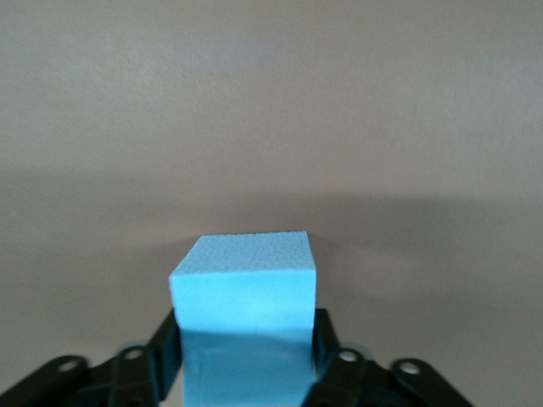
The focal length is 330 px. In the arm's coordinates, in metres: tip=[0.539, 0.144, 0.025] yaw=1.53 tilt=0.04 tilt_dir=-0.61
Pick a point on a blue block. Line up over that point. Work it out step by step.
Blue block: at (242, 287)
Spot straight below the gripper: (252, 324)
Gap right in the picture ≈ 0.000 m
Gap up in the picture ≈ 0.032 m
Picture right, in the arm's axes = (cos(yaw), sin(yaw)) = (cos(1.53), sin(1.53)) = (0.041, 0.999)
Picture up, in the arm's axes = (-sin(yaw), cos(yaw)) = (-0.999, 0.041)
Move = gap right × picture right + gap up × picture up = 0.000 × (0.041, 0.999) + 0.032 × (-0.999, 0.041) = (-0.032, 0.001) m
New position = tip + move = (0.539, 0.144) + (-0.032, 0.001) = (0.507, 0.145) m
Distance to move = √((-0.032)² + 0.001²) = 0.032 m
Lined up before the move (within 0.02 m)? 0.032 ≥ 0.02, so no
